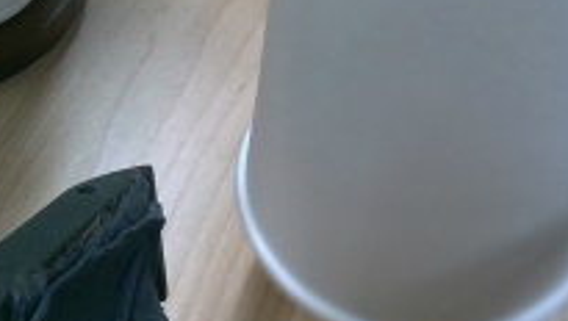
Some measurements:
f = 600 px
How far is the surface at <538, 206> away from the surface at <228, 84>?
[A] 13.4 cm [B] 45.2 cm [C] 24.7 cm [D] 83.0 cm
Answer: A
Tell me the distance between the camera and the surface at <320, 53>.
[A] 59.5 cm [B] 9.3 cm [C] 17.2 cm [D] 32.0 cm
Answer: B
Depth of the surface at <358, 6> from the viewer?
[A] 8.3 cm [B] 18.2 cm [C] 39.9 cm
Answer: A
What's the depth of the surface at <386, 70> in this frame?
[A] 14.6 cm [B] 25.1 cm [C] 8.5 cm
Answer: C
How far is the surface at <73, 73> to the surface at <419, 222>?
[A] 13.9 cm [B] 23.5 cm
Answer: A
For this image, determine the depth of the surface at <73, 73>.
[A] 74.0 cm [B] 10.5 cm [C] 20.1 cm [D] 38.5 cm
Answer: C
The surface at <228, 84> or the surface at <538, 206>: which one is nearer the camera?
[A] the surface at <228, 84> [B] the surface at <538, 206>
Answer: B
